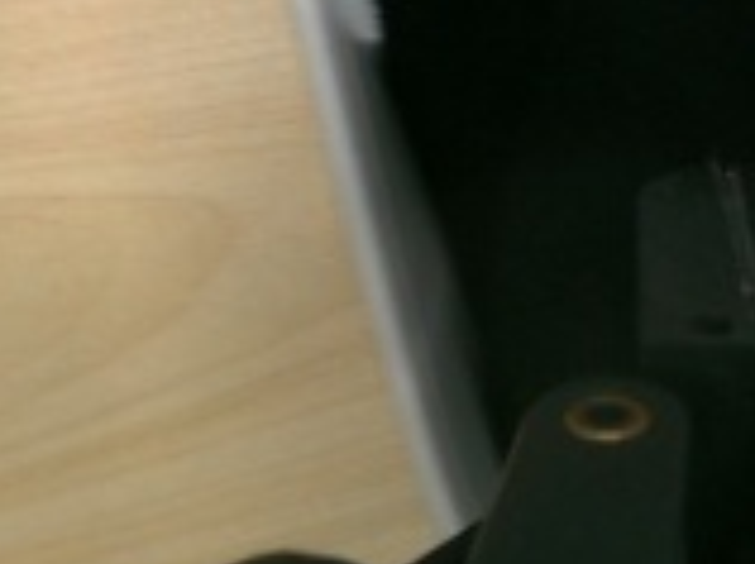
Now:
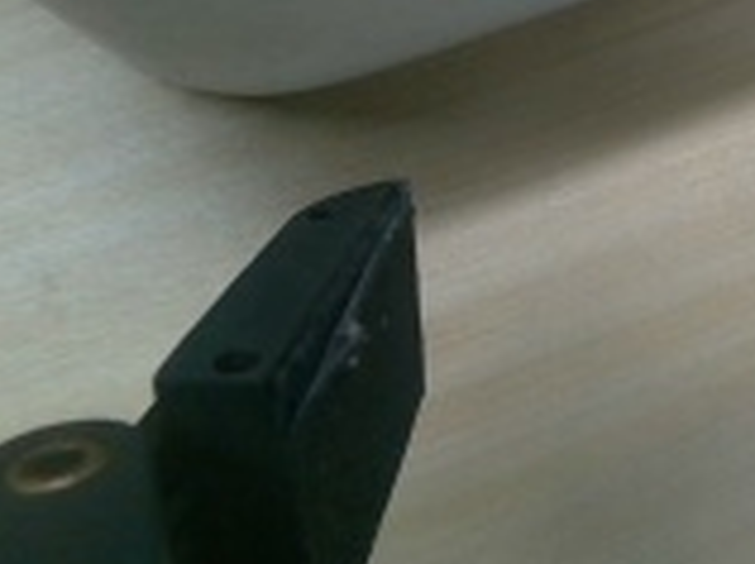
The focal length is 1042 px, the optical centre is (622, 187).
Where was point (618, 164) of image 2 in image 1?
out of view
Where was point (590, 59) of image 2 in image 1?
out of view
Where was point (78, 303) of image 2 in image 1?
hidden
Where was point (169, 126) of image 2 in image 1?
hidden
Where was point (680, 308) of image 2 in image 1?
out of view
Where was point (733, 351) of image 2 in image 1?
out of view
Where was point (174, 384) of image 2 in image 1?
on the gripper
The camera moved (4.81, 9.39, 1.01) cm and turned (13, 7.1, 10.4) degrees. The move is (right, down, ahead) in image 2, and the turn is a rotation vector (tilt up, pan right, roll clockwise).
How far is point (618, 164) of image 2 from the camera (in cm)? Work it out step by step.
Match in image 1: out of view, so can't triangulate
Depth by eye: about 17.0 cm
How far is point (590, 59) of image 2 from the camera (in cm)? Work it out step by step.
Match in image 1: out of view, so can't triangulate
Depth by eye: about 17.1 cm
